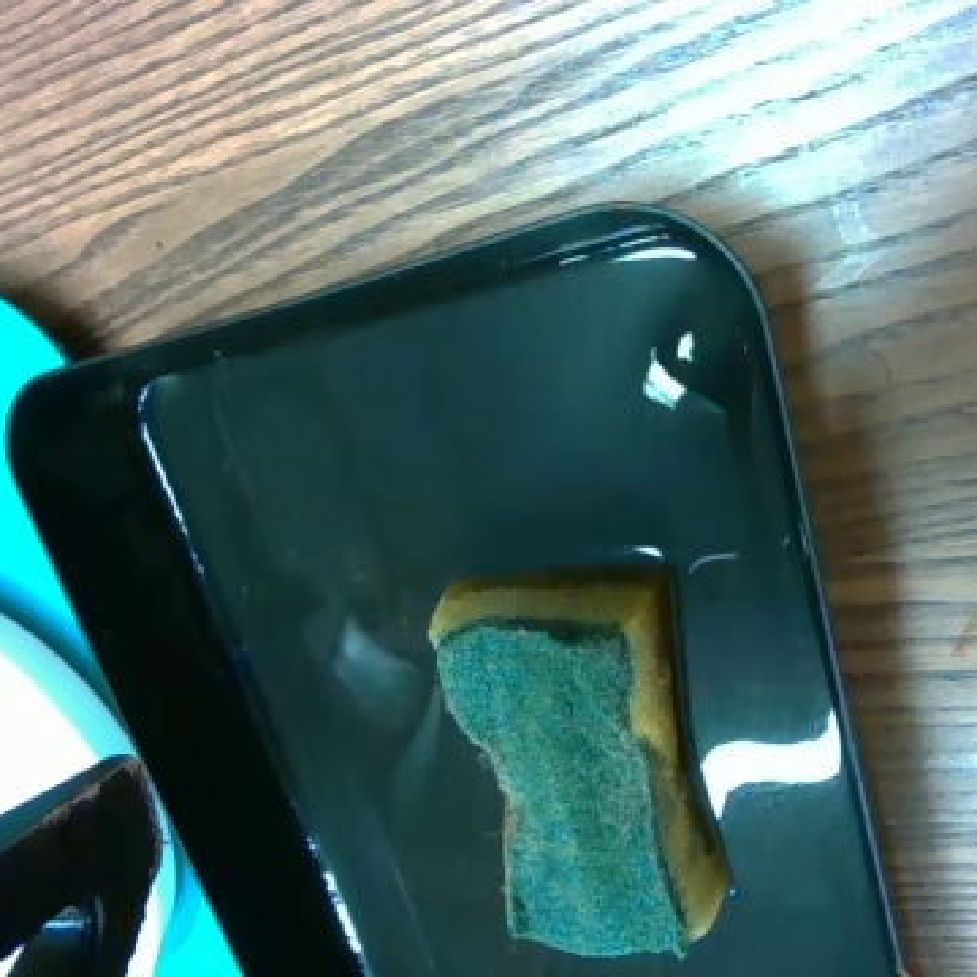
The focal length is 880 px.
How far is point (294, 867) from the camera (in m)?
0.270
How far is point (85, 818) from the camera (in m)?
0.082
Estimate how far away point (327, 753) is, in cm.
26.3
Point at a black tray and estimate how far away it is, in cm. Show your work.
Pixel: (313, 489)
Opposite edges: (123, 719), (817, 576)
Apparent size = √((817 − 123)² + (719 − 576)²) = 709 px
True size ≈ 18.3 cm
Distance = focal length × true size / apparent size = 880 × 18.3 / 709 = 22.7 cm
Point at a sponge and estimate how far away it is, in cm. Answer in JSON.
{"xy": [582, 761], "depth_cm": 20.0}
